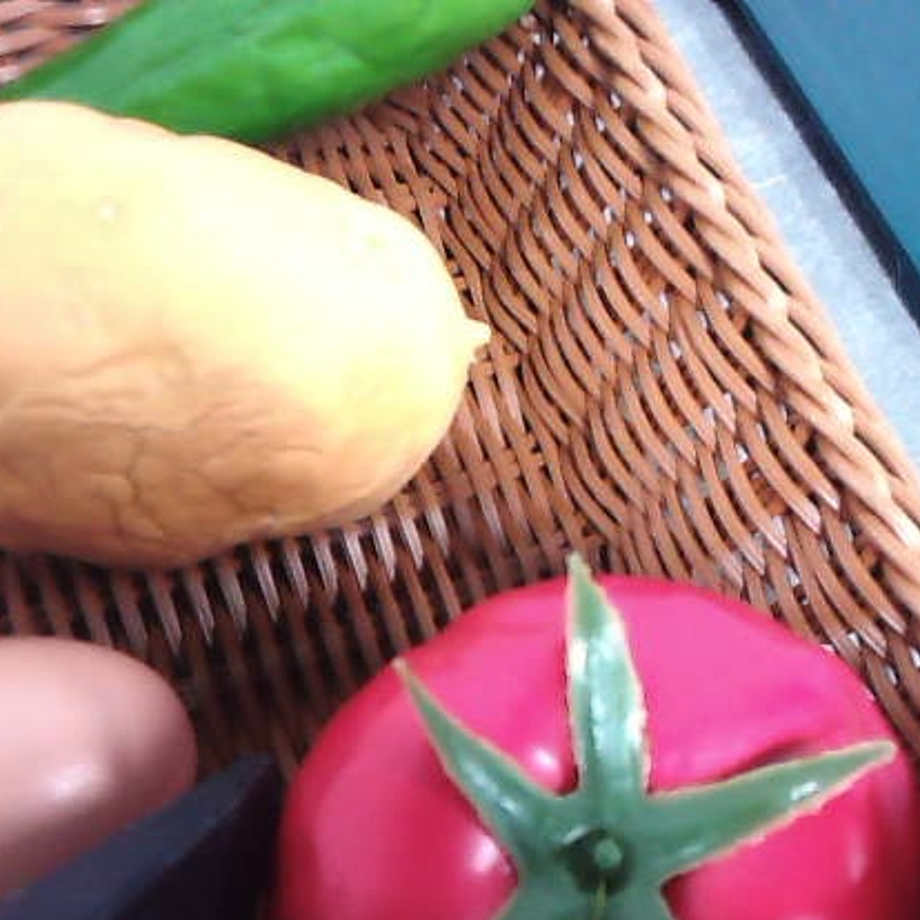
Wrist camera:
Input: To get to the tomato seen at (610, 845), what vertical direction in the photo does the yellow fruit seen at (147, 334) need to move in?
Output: down
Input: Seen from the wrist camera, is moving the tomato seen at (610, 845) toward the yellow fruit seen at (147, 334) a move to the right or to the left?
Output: left
